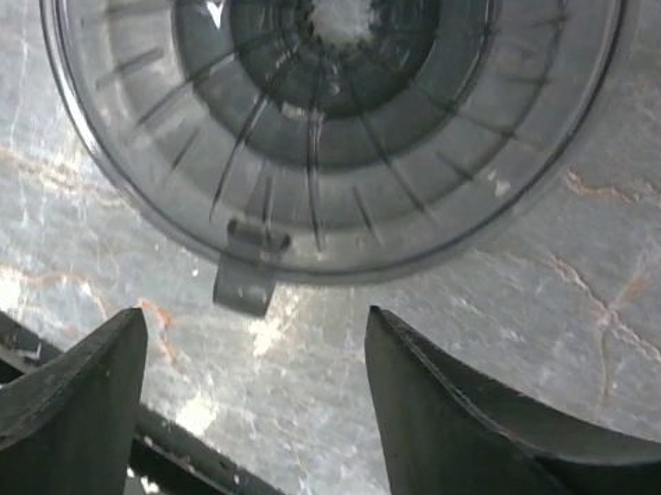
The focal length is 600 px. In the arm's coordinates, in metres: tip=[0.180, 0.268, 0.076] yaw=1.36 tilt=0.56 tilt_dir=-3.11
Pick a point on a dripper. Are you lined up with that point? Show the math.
Dripper: at (336, 87)
Where the gripper would land: (283, 241)
Offset right in the image ≈ 0.017 m
Offset up in the image ≈ 0.053 m
Image right, in the arm's axes = (cos(yaw), sin(yaw)) = (cos(1.36), sin(1.36)) = (0.209, 0.978)
Image up, in the arm's axes = (-sin(yaw), cos(yaw)) = (-0.978, 0.209)
Move = offset right × image right + offset up × image up = 0.017 × (0.209, 0.978) + 0.053 × (-0.978, 0.209) = (-0.048, 0.028) m
New position = tip + move = (0.180, 0.268) + (-0.048, 0.028) = (0.132, 0.296) m
Length of the move = √((-0.048)² + 0.028²) = 0.056 m
Lined up (within 0.02 m)? 0.056 ≥ 0.02, so no
